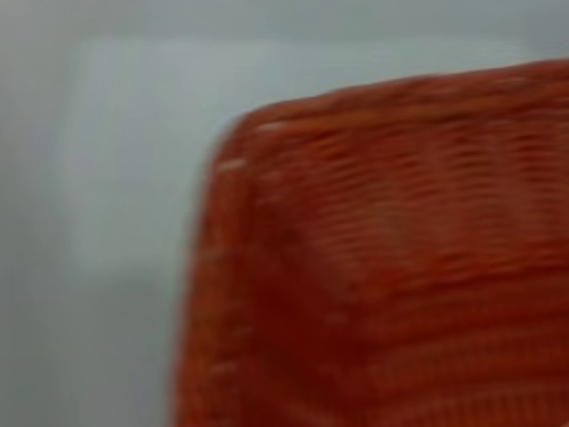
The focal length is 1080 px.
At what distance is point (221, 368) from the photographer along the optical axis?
0.35 meters

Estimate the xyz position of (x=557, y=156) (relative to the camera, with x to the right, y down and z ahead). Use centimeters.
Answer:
(9.6, -2.0, 37.8)

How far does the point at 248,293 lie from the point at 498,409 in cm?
9.8

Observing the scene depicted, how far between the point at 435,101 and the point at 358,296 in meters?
0.09

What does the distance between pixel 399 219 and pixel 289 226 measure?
41mm

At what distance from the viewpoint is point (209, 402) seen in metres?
0.34

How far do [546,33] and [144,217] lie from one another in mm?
199

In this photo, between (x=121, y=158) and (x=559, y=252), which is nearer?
(x=559, y=252)

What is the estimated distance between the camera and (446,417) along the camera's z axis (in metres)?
0.38

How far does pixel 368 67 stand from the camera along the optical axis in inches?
19.90

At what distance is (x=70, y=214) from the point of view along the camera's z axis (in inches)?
19.77

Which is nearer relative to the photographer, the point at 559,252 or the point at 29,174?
the point at 559,252

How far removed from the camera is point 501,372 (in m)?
0.39

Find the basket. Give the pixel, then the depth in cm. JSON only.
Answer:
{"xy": [517, 277], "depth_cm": 40.5}

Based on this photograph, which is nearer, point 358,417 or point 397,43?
point 358,417

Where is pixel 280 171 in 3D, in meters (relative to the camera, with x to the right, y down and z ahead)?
(-0.001, -0.015, 0.389)

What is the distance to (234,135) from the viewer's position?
38.9cm

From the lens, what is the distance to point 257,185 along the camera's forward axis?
0.39 m
